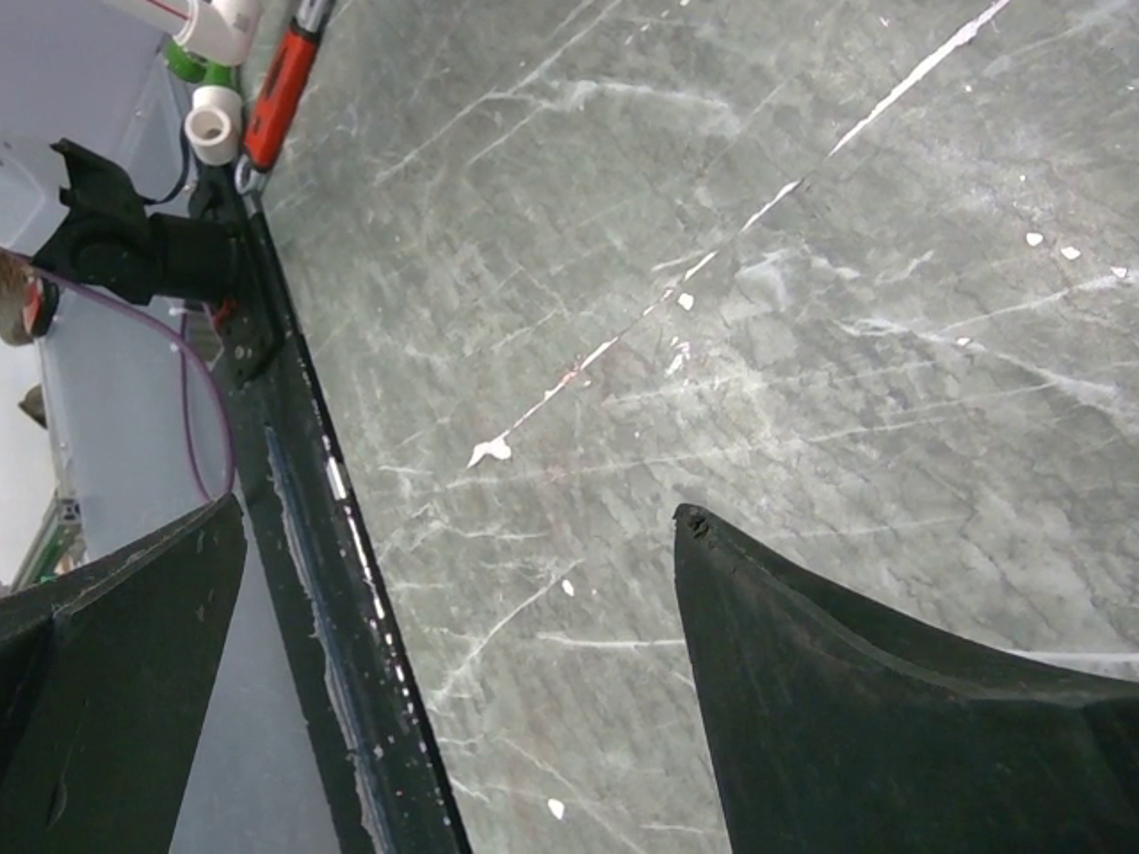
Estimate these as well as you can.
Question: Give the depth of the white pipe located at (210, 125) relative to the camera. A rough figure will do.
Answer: 60 centimetres.

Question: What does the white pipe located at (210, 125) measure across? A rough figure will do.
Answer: 4 centimetres.

